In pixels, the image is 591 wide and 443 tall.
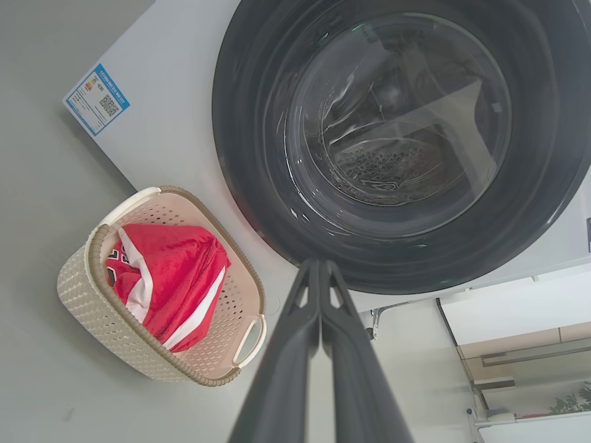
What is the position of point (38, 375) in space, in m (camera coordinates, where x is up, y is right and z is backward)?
(-0.196, -0.328, -0.377)

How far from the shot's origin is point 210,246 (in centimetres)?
47.3

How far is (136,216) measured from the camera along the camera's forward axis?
1.520 feet

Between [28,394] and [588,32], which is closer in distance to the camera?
[588,32]

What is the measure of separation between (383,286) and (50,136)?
553 millimetres

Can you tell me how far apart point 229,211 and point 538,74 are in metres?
0.459

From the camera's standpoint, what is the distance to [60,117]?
1.579 ft

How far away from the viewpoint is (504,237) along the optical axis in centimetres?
37.6

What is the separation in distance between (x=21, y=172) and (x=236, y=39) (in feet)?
1.112

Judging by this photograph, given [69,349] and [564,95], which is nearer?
[564,95]

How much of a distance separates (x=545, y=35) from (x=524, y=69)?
3.8 cm

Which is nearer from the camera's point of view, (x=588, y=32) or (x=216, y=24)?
(x=588, y=32)

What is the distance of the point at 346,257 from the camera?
0.478 metres

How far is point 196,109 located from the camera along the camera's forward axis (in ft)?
1.484

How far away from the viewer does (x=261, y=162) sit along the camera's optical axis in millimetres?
435

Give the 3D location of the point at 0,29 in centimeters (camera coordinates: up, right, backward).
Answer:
(26.8, -41.0, -42.2)

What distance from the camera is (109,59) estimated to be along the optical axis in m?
0.447

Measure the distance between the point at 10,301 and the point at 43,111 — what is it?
0.913ft

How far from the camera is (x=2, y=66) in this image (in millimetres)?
416

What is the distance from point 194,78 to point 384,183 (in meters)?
0.317

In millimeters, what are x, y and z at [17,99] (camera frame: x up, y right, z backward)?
(170, -387, -428)
